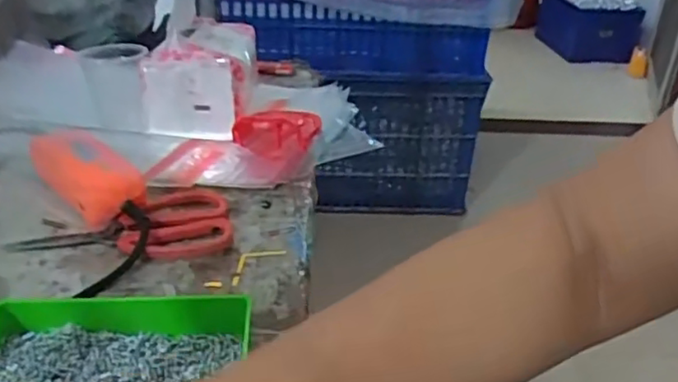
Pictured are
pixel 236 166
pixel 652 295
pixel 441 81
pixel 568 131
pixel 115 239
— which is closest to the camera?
pixel 652 295

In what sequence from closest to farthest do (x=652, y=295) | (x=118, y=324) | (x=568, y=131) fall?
(x=652, y=295), (x=118, y=324), (x=568, y=131)

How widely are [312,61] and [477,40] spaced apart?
1.595ft

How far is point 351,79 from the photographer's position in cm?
186.5

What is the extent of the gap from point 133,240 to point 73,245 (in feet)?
0.157

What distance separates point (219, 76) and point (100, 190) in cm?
16.3

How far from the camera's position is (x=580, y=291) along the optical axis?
297mm

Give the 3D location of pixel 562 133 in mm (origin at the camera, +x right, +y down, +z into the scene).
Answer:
(870, -223, 2532)

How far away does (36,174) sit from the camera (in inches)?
22.33

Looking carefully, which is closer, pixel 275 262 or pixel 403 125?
pixel 275 262

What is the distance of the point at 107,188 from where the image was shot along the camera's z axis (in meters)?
0.523

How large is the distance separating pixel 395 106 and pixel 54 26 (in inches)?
40.88

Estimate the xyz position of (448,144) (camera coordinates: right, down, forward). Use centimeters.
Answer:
(31.6, -13.5, 188.7)

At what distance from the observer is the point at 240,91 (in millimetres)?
639

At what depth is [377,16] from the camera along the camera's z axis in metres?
1.733

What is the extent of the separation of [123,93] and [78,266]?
26.6 centimetres

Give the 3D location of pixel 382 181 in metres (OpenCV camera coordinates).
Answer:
(0.128, -0.028, 1.928)

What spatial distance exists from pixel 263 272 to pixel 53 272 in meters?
0.151

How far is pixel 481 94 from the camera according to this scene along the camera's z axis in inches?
71.43

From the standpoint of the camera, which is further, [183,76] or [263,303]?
[183,76]

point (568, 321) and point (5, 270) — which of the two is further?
point (5, 270)

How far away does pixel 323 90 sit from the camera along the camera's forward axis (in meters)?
0.771

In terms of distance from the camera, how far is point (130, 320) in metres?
0.384
